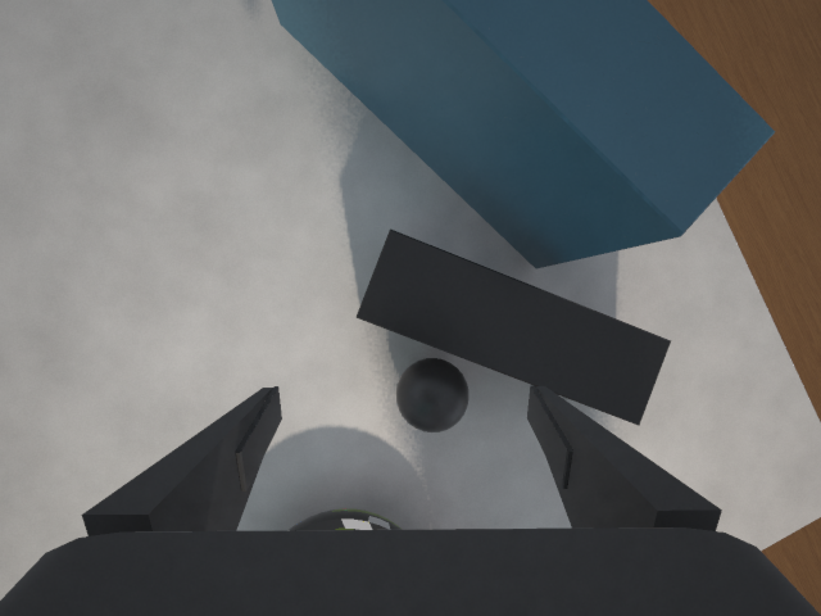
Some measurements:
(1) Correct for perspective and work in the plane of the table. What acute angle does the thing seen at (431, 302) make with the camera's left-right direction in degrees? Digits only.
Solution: 21
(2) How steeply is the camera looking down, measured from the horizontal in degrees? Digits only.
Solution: 86
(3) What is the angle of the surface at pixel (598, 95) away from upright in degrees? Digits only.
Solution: 90
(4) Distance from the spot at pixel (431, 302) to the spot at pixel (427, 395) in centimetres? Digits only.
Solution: 4.8
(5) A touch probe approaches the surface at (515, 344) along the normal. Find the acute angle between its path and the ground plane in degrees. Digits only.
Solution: 90
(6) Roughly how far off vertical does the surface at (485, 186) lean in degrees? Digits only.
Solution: 0
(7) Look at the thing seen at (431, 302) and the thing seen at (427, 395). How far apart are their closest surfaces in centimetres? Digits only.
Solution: 0.6
